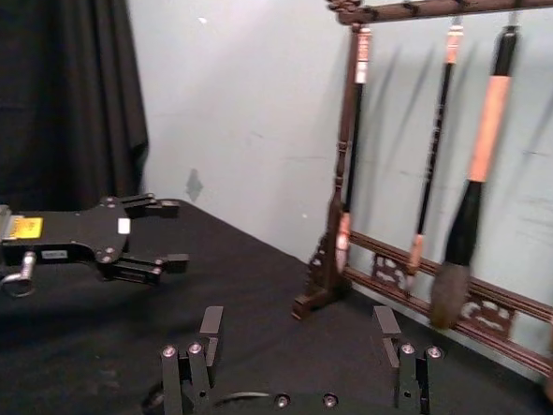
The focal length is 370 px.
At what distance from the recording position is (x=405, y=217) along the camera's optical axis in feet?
1.414

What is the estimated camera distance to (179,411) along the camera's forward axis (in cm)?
11.8

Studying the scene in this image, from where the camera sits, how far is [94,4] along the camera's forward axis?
0.816 metres

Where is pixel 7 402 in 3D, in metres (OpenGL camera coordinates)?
(-0.225, -0.163, -0.312)

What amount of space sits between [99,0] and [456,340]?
3.090ft

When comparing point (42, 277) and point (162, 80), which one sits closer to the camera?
point (42, 277)

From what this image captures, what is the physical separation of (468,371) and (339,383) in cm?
13.4

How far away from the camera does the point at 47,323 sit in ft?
1.346

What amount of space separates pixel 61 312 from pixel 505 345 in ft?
1.517

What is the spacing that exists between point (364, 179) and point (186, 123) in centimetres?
46.1

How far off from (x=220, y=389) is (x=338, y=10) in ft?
1.269

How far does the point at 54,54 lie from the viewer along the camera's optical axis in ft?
2.679

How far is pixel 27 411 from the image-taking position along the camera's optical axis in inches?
11.96

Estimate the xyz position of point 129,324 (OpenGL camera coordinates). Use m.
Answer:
(-0.164, -0.131, -0.413)

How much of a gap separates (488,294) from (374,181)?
0.185 meters

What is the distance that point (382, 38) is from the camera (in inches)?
16.18

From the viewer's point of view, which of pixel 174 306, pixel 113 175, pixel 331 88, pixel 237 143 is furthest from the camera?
pixel 113 175

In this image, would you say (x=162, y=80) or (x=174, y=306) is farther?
(x=162, y=80)

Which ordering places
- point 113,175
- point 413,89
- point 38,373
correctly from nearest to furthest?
point 38,373
point 413,89
point 113,175

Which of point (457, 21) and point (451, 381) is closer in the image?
point (457, 21)

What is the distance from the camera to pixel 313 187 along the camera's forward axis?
1.756 feet

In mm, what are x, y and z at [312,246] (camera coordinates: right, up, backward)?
(54, -59, -559)

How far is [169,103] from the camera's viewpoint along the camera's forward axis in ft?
2.686
